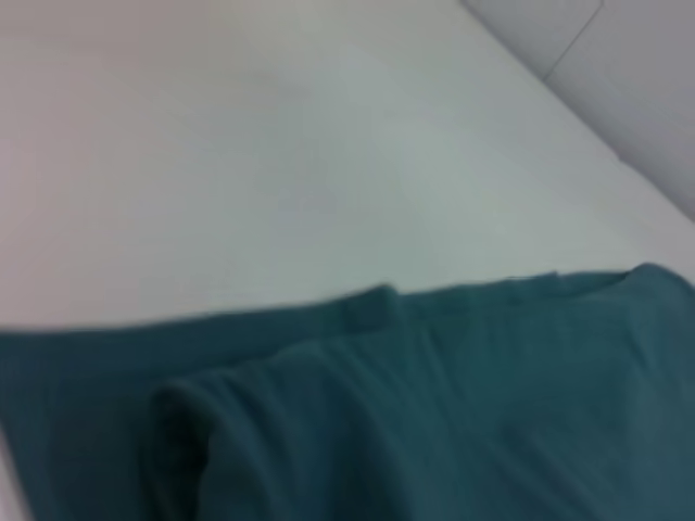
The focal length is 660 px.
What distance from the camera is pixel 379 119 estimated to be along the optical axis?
0.52 metres

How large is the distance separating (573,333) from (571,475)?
0.384ft

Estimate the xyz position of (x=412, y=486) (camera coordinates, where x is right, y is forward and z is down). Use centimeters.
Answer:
(2.2, 20.4, 6.8)

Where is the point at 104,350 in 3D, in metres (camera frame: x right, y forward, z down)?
(-0.079, 0.223, 0.028)

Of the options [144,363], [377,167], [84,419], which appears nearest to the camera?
[84,419]

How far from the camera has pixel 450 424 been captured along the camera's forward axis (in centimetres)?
27.0

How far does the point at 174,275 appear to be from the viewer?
269 millimetres

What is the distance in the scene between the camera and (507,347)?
33.7 centimetres

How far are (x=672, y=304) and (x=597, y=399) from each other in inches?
7.21

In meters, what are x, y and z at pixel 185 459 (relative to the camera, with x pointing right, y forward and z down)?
(-0.046, 0.197, 0.058)

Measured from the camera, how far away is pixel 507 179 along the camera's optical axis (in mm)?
573

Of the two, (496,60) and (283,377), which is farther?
(496,60)

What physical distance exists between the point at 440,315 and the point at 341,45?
34.2cm

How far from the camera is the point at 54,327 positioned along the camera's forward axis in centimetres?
22.1

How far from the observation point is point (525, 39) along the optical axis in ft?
3.32

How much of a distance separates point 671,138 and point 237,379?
0.83 meters

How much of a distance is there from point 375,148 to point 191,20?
155mm

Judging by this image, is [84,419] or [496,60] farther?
[496,60]

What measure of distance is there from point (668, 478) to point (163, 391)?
0.27m

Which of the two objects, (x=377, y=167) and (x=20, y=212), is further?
(x=377, y=167)

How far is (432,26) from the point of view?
84.9cm

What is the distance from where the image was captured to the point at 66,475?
0.610ft

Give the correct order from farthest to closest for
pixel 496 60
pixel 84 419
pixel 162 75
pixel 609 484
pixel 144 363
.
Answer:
pixel 496 60
pixel 162 75
pixel 609 484
pixel 144 363
pixel 84 419
